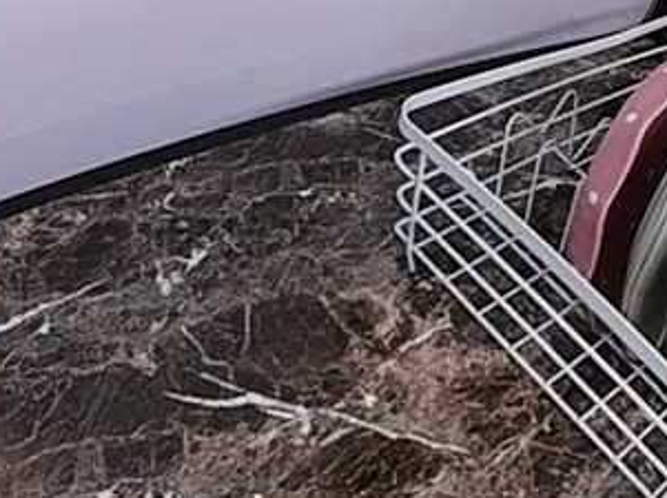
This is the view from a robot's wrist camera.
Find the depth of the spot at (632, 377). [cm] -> Approximately 46 centimetres.
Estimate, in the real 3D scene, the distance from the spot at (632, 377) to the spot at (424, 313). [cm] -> Somewhere around 14 centimetres.
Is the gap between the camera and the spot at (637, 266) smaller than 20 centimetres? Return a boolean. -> false
